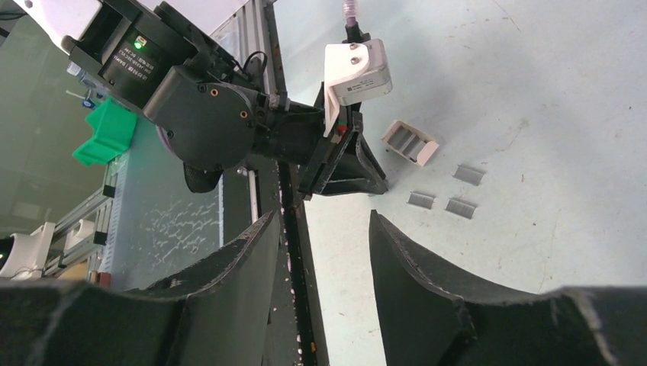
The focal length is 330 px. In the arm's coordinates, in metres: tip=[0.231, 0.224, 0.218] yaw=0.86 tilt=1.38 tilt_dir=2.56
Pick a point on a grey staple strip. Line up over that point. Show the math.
Grey staple strip: at (459, 207)
Where the gripper would land: (446, 282)
Error right in the image ≈ 0.024 m
Error up in the image ≈ 0.068 m
Image right, in the arm's axes = (cos(yaw), sin(yaw)) = (cos(0.86), sin(0.86)) = (0.652, 0.758)
Image up, in the arm's axes = (-sin(yaw), cos(yaw)) = (-0.758, 0.652)
Move = error right × image right + error up × image up = 0.024 × (0.652, 0.758) + 0.068 × (-0.758, 0.652) = (-0.036, 0.063) m
Target = tip + move = (0.231, 0.224) + (-0.036, 0.063) = (0.195, 0.287) m
Distance to move = √((-0.036)² + 0.063²) = 0.073 m
Lined up before the move (within 0.02 m)? 0.073 ≥ 0.02, so no
